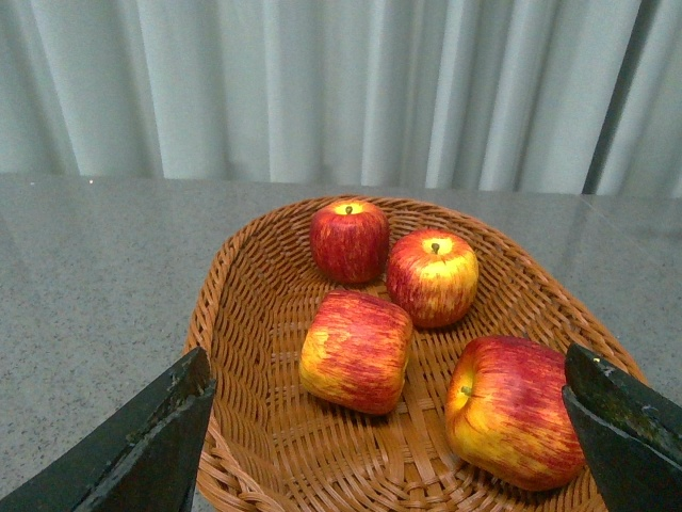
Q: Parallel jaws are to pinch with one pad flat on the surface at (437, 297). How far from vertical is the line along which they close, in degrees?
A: 84
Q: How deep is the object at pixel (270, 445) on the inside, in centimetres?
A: 6
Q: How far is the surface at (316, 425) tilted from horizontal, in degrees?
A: 3
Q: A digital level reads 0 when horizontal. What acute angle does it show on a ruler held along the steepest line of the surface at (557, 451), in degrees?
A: 65
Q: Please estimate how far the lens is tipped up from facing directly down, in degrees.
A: 61
